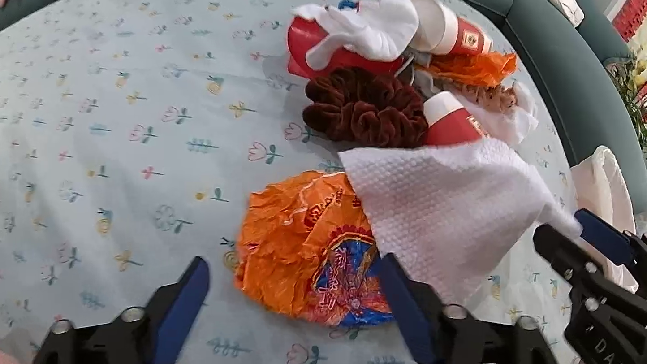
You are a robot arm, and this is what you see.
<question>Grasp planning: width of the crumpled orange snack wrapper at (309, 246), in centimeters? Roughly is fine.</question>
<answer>About 8 centimeters</answer>
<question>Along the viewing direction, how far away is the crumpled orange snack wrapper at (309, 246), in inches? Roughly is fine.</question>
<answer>About 5 inches</answer>
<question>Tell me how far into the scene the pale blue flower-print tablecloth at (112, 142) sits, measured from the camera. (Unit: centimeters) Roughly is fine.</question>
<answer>About 18 centimeters</answer>
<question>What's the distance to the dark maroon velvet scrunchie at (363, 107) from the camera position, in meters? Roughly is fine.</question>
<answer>About 0.17 meters</answer>
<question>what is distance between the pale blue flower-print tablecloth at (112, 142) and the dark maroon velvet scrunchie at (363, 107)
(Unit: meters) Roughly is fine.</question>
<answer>About 0.19 meters</answer>
